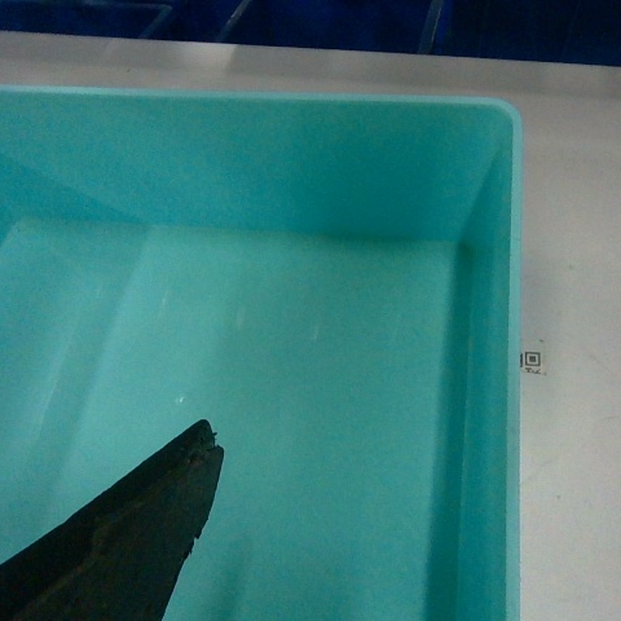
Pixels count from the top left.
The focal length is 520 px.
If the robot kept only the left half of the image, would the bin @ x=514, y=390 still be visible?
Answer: no
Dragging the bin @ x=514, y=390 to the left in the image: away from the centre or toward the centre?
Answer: toward the centre
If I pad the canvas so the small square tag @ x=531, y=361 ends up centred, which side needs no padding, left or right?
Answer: left
